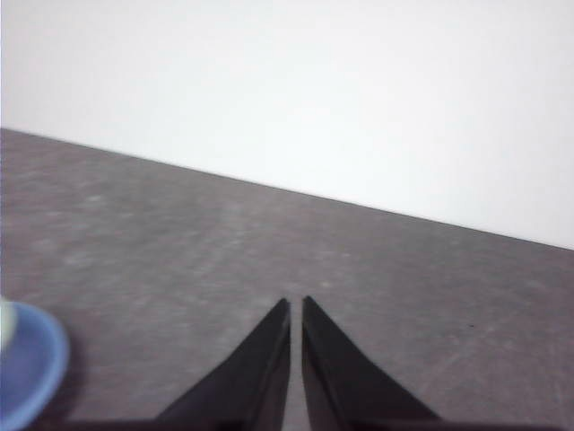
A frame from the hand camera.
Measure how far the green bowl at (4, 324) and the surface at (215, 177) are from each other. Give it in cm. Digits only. 50.8
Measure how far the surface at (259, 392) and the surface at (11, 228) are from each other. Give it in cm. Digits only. 62.0
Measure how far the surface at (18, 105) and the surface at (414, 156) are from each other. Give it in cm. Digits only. 82.4
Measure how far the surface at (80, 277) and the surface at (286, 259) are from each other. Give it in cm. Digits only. 26.3
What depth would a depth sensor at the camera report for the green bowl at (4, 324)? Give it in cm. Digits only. 33.4
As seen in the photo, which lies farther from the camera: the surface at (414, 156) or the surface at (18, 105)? surface at (18, 105)
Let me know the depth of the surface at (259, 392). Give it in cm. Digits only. 7.5
